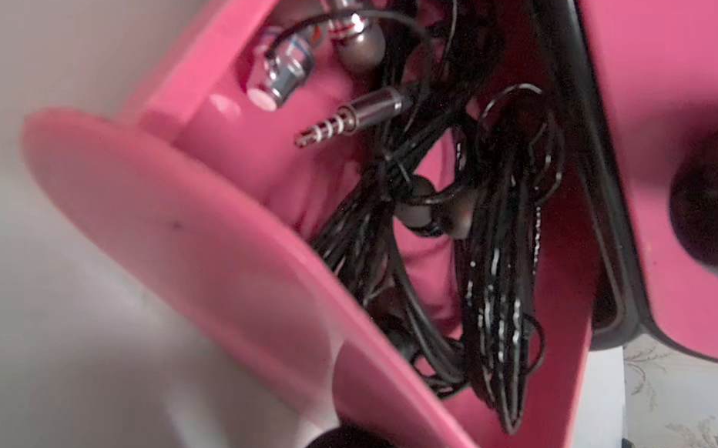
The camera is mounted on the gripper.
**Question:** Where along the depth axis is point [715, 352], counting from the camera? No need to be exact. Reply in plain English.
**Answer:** Approximately 17 centimetres.

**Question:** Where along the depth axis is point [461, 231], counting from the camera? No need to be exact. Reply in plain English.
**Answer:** Approximately 13 centimetres.

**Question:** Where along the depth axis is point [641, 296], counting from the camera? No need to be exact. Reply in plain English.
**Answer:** Approximately 16 centimetres.

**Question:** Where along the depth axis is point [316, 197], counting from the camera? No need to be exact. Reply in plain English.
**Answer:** Approximately 12 centimetres.

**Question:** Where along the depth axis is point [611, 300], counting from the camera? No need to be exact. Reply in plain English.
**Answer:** Approximately 18 centimetres.

